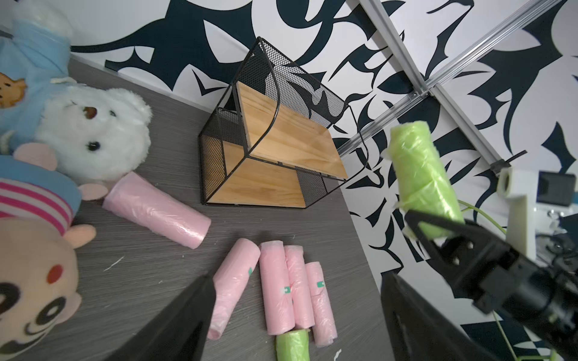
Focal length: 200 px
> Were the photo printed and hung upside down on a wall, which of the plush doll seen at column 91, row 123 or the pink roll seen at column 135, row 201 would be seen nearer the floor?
The plush doll.
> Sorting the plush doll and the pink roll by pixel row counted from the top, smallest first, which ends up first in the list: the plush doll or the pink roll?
The plush doll.
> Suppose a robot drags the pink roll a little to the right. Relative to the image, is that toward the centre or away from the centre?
Toward the centre.
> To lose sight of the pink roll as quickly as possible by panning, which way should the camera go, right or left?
Right.
